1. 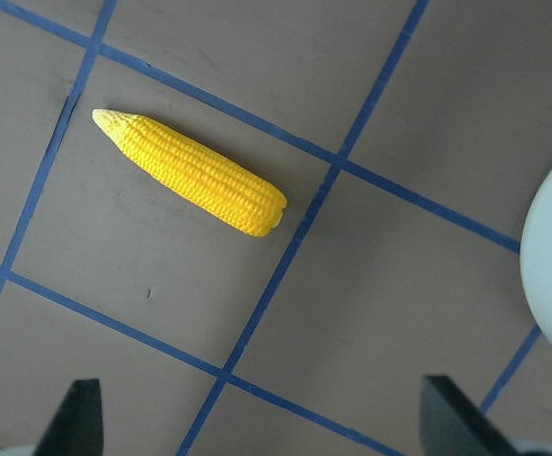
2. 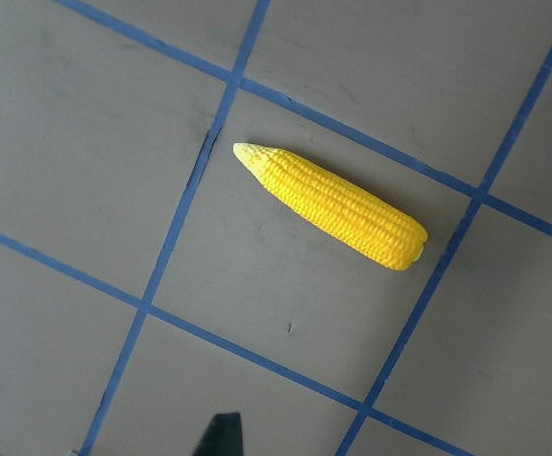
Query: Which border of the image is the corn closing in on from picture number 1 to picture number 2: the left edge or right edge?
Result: Right edge.
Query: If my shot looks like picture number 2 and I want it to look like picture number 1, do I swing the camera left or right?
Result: Right.
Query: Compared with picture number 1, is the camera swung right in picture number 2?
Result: No.
